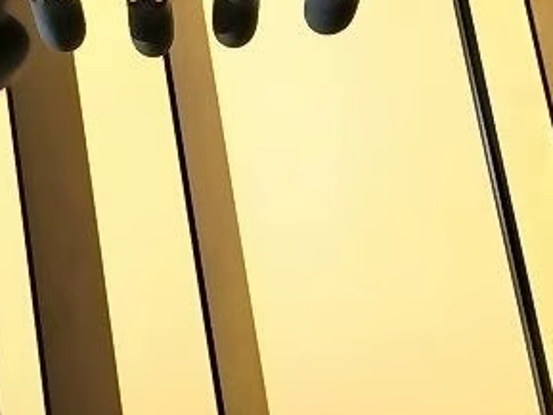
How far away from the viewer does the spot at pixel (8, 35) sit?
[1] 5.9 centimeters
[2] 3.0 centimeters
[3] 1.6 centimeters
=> [1] 5.9 centimeters
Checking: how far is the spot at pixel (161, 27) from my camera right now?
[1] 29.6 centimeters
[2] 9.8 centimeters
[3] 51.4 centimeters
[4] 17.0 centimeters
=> [4] 17.0 centimeters
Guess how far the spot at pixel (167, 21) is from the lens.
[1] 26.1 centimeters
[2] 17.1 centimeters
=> [2] 17.1 centimeters
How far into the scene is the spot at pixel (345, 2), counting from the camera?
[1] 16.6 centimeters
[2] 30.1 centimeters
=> [1] 16.6 centimeters
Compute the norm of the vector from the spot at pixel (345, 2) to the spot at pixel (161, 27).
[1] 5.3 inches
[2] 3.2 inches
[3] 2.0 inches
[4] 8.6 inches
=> [3] 2.0 inches
